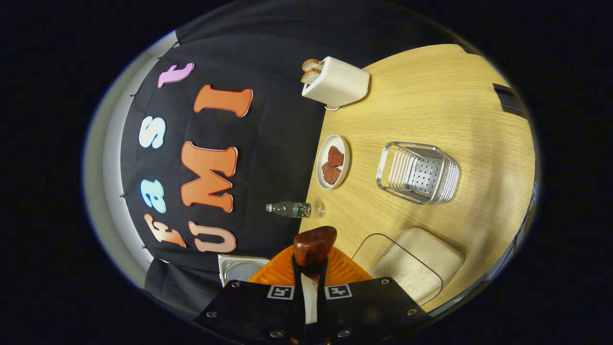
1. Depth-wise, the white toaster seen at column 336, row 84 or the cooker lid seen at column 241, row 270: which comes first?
The white toaster
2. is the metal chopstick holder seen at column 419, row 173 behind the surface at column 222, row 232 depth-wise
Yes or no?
No
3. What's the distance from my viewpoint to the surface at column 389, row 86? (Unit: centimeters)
27.9 cm
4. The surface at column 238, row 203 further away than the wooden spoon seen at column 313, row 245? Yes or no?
Yes
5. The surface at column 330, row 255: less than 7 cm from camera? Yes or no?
No
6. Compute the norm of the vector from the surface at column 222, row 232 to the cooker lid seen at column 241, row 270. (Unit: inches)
16.0 in
